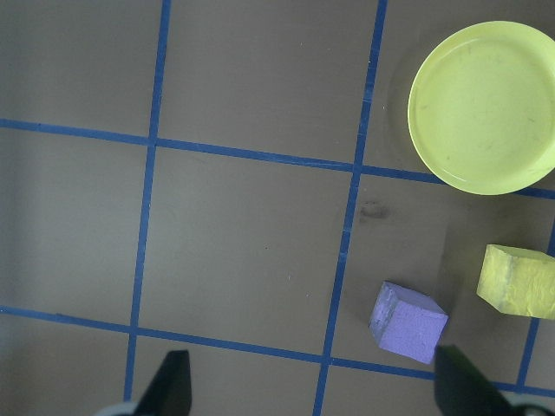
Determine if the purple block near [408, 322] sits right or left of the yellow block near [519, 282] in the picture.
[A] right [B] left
B
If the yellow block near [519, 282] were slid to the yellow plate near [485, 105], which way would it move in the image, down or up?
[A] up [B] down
A
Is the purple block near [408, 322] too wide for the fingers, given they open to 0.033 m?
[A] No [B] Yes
B
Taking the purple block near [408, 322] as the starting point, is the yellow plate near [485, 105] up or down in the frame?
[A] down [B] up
B
